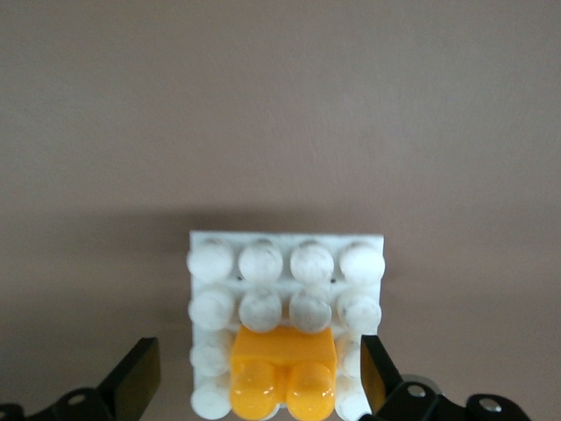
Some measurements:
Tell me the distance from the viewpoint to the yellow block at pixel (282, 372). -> About 180 mm.
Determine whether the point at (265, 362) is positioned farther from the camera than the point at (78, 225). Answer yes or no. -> No.
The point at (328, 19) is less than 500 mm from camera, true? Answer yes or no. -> Yes.
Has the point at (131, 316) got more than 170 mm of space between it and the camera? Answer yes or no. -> Yes.
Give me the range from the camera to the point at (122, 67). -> About 206 mm.
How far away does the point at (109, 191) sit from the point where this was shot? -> About 218 mm.
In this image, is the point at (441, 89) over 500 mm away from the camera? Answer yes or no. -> No.
